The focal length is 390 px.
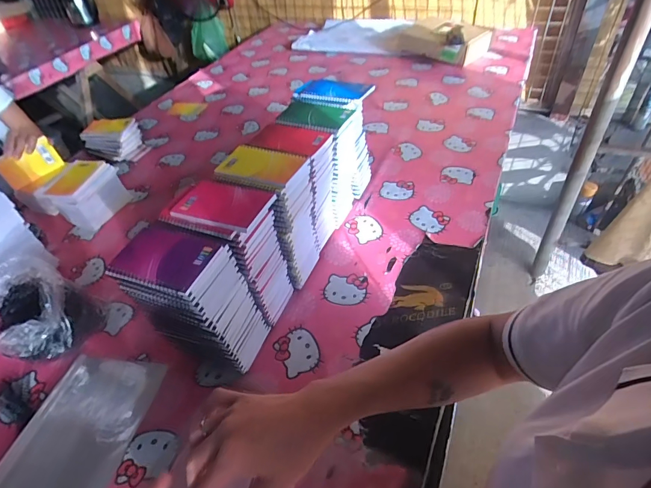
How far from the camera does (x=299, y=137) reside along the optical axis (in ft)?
2.415

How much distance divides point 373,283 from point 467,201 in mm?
336

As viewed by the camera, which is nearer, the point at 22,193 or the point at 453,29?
the point at 22,193

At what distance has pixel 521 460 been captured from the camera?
25.2 cm

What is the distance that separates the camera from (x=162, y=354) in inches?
26.91

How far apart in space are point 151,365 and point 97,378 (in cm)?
12.2

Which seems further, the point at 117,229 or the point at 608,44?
the point at 608,44

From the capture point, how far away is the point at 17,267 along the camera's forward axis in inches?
24.75

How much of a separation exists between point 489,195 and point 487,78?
0.794 meters

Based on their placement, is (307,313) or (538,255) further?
(538,255)

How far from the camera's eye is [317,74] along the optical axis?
1.576 metres

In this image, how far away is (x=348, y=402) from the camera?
14.05 inches

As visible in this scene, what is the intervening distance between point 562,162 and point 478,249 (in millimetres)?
1772

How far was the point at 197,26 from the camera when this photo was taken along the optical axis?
2.281 m

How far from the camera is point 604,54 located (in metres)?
1.914

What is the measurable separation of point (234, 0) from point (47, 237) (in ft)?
5.929

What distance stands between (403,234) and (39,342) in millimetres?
672

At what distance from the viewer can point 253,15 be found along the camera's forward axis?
220.7cm

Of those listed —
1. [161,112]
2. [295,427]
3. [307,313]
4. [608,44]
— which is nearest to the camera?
[295,427]

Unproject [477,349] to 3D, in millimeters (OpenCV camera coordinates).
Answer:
(157, 109, 405)

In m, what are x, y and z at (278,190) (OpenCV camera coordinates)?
(-0.068, -0.079, 0.575)

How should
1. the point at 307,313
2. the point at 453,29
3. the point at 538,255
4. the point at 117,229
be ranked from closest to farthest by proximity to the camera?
the point at 307,313
the point at 117,229
the point at 453,29
the point at 538,255

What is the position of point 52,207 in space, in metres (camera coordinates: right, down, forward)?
(-0.689, -0.092, 0.989)
